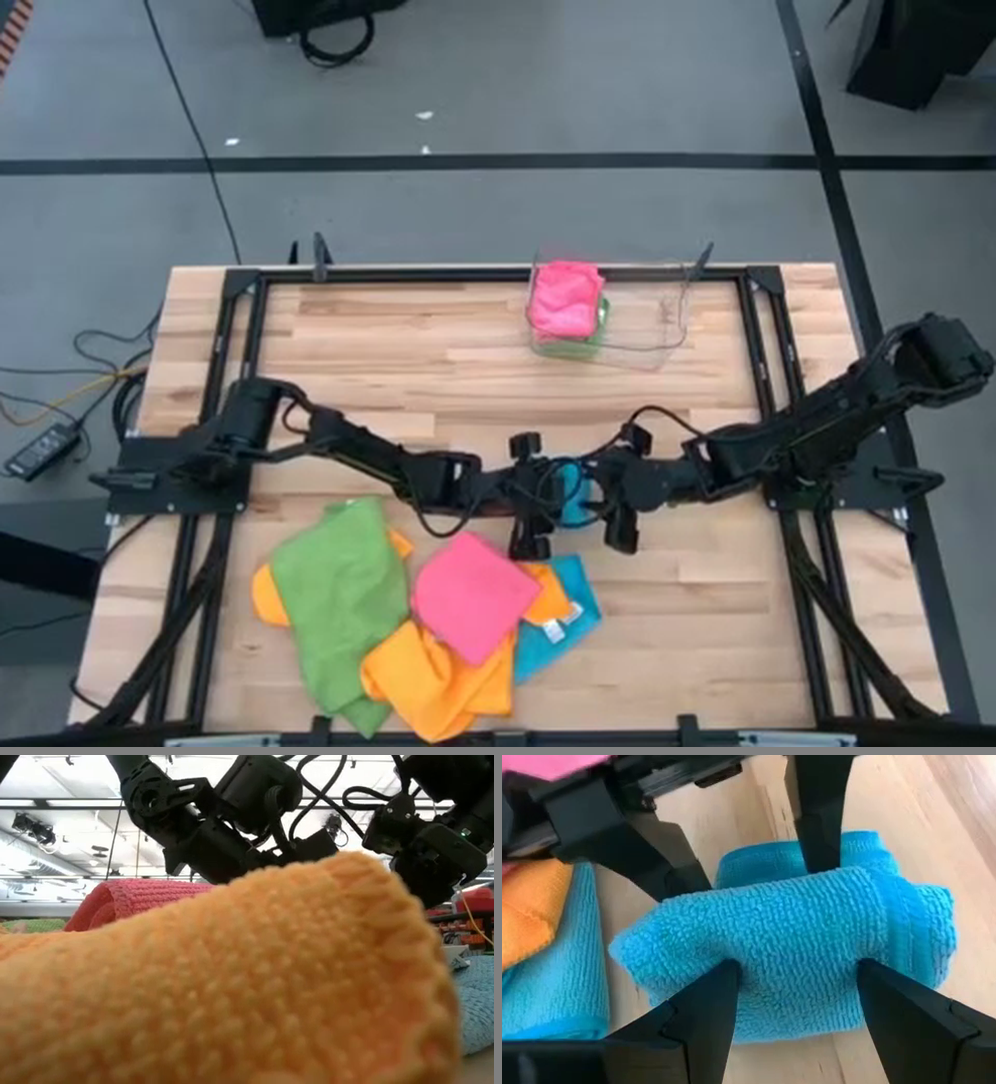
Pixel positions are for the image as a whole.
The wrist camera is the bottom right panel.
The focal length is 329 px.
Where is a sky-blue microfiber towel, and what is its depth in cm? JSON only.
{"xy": [785, 950], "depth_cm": 10.4}
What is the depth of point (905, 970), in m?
0.109
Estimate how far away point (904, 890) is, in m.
0.106
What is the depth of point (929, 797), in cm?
20.7
